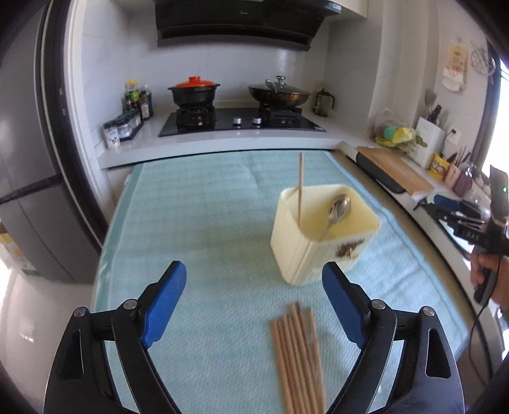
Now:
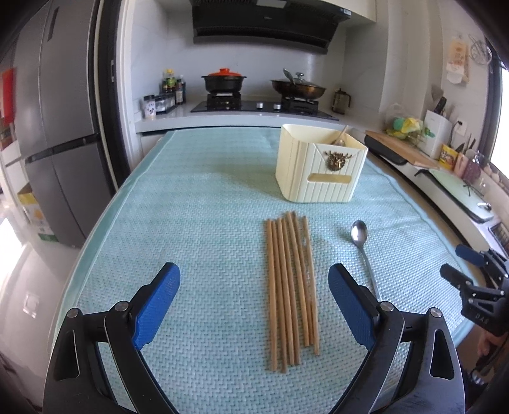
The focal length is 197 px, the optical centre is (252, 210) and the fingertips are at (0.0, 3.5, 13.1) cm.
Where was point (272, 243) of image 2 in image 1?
[280, 348]
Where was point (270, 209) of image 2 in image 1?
[272, 302]
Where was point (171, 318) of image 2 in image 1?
out of view
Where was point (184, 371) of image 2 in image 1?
out of view
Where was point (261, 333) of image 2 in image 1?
out of view
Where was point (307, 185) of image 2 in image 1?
[312, 273]
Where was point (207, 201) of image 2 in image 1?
[202, 297]
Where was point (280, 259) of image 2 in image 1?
[290, 364]
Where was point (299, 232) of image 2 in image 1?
[305, 329]
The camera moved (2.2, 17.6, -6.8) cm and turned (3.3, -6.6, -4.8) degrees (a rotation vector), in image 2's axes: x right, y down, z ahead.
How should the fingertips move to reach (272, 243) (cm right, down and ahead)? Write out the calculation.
In image 1: (280, 348)
Lens distortion: too large to triangulate
Depth: about 28.9 cm
Right of the camera = (x - centre x) * depth / focal length = (272 - 252) * 28.9 / 197 = 2.9 cm
Down from the camera = (y - centre y) * depth / focal length = (243 - 210) * 28.9 / 197 = 4.8 cm
Offset = (right, down, depth) - fingertips = (2.9, 4.8, 28.9) - (0.0, 3.5, 13.1) = (2.9, 1.3, 15.8) cm
Between the fingers? no
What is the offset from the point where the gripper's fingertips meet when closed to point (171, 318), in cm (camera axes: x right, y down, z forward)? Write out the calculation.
In image 1: out of view, so can't triangulate
Depth: about 18.7 cm
Right of the camera: about -9.3 cm
Down from the camera: about 12.3 cm
Offset = (right, down, depth) - fingertips = (-9.3, 12.3, 18.7) - (0.0, 3.5, 13.1) = (-9.3, 8.8, 5.6) cm
Between the fingers? no
